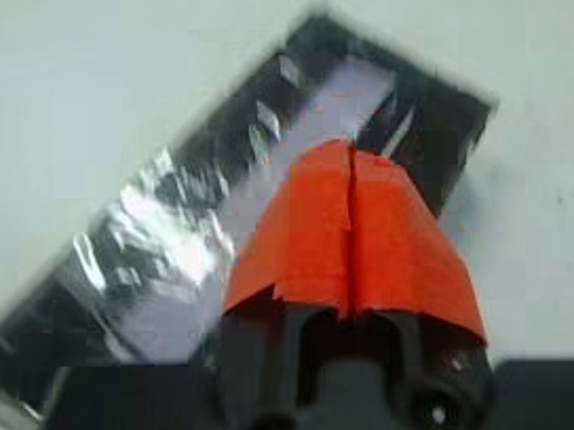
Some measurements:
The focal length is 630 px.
The spot at pixel (89, 135) appears at a camera distance of 6.6in.
As the crow flies, the spot at pixel (89, 131) to the spot at pixel (26, 55) is 1.2in.
From where the picture was taken, the spot at pixel (26, 55) is about 7.0in away.
